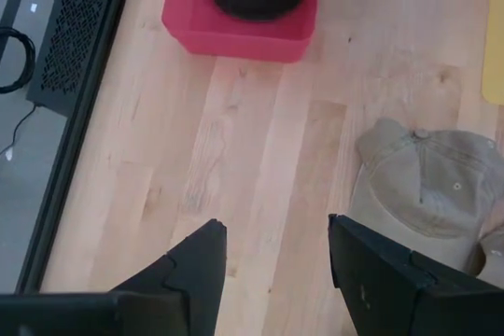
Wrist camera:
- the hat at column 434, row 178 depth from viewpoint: 35 centimetres.
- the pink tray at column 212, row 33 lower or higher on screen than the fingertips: Higher.
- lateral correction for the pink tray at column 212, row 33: Left.
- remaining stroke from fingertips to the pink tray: 30 centimetres.
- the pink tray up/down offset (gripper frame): Up 9 centimetres.
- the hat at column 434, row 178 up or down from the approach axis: Down.
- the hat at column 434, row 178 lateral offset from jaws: Right 21 centimetres.
